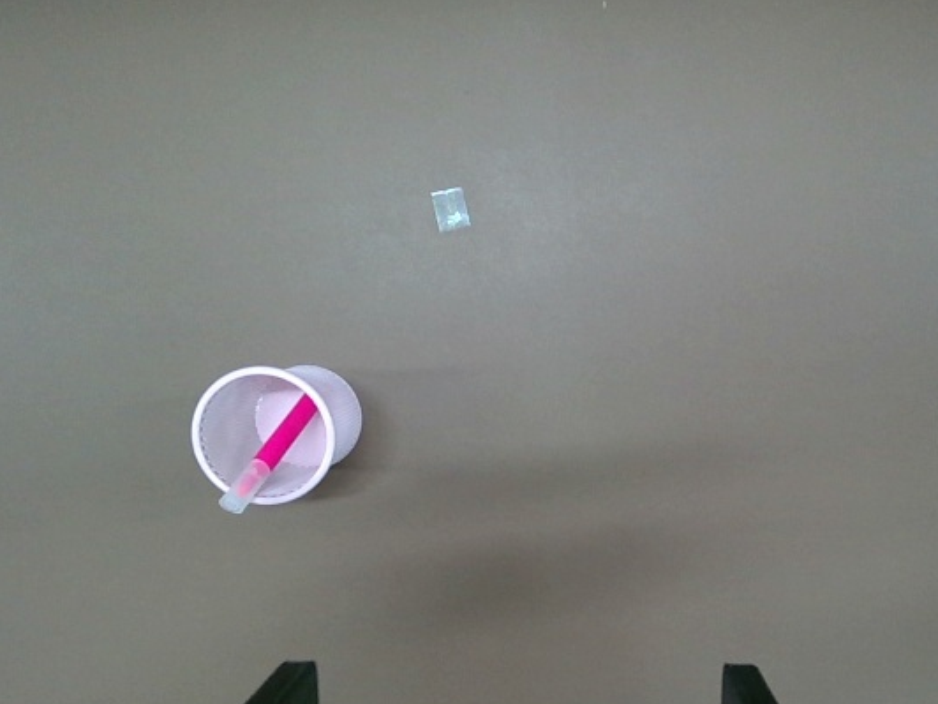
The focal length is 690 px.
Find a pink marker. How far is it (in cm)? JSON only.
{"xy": [245, 487], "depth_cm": 44.0}
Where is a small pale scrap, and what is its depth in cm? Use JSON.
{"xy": [452, 217], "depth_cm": 52.2}
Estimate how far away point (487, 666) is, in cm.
57.7
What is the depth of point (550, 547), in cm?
56.6
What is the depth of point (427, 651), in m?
0.572
